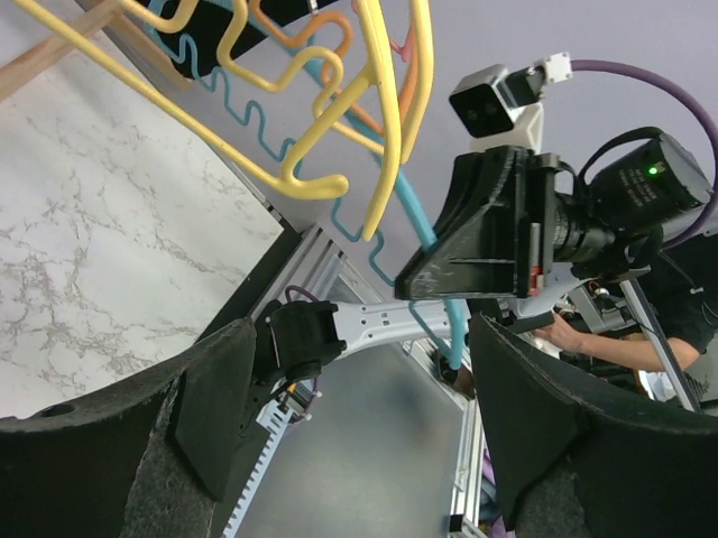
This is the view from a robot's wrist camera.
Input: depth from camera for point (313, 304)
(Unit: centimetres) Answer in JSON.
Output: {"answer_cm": 51.5}
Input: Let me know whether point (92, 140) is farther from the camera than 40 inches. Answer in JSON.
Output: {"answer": false}
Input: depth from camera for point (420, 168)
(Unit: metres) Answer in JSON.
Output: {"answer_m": 0.711}
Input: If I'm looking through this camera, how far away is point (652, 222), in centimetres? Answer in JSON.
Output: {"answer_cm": 30.7}
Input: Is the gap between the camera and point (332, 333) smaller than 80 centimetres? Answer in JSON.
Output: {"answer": true}
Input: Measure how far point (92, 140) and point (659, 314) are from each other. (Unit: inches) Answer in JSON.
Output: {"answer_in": 39.6}
